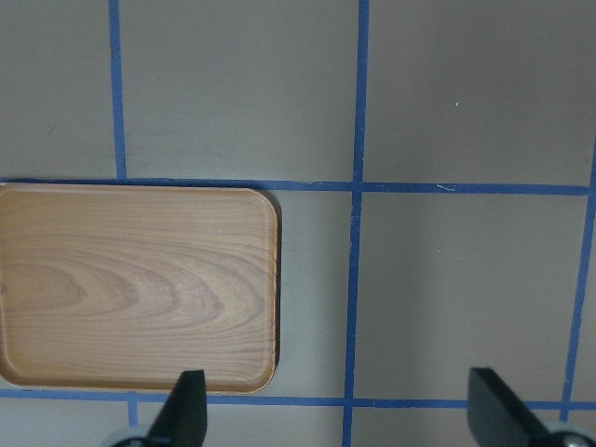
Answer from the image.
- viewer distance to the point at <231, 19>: 42.3 cm
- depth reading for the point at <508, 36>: 42.2 cm
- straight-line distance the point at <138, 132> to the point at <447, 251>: 34.4 cm
